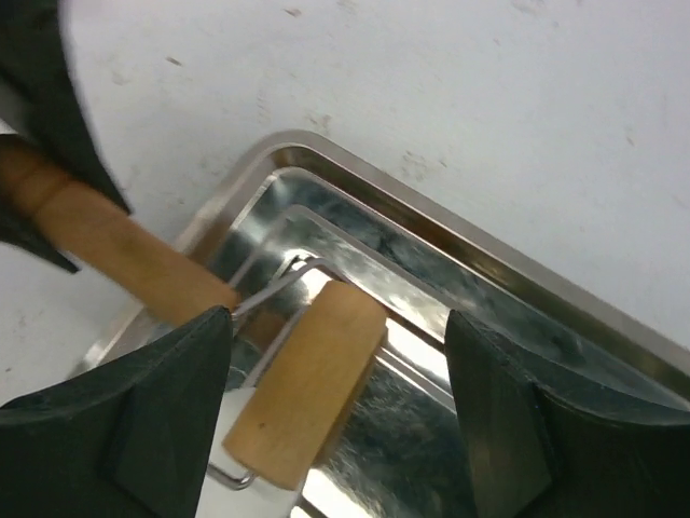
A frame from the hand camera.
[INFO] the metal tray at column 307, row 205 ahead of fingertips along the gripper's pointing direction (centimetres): 13
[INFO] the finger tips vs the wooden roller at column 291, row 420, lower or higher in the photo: higher
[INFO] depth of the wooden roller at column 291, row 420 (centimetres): 20
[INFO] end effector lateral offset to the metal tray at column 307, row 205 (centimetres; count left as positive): 2
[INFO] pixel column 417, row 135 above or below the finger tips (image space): above
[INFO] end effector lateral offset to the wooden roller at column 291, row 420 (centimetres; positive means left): 2
